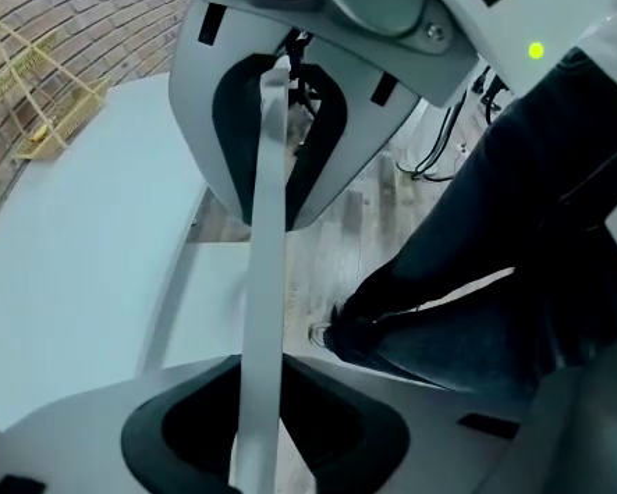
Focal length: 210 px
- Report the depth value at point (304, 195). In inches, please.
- 4.4 inches
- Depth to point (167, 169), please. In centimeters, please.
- 22.4 centimeters
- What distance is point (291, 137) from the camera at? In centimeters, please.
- 132.2 centimeters
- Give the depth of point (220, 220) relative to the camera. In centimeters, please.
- 101.9 centimeters
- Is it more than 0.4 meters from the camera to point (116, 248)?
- no
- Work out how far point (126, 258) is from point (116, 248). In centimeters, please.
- 2.3 centimeters
